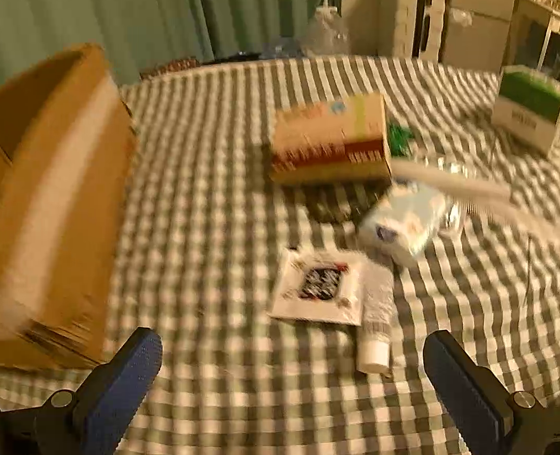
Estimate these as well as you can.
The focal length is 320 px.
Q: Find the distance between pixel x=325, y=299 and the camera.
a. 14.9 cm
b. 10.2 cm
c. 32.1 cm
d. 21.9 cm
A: d
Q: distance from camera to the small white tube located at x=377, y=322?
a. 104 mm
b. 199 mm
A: b
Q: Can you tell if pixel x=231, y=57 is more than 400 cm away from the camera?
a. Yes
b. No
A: b
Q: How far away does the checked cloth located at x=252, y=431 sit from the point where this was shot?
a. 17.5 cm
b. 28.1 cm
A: a
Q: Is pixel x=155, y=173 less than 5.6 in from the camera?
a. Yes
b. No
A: b
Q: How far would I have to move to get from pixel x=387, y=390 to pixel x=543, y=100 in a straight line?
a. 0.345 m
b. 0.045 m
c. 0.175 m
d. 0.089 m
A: a
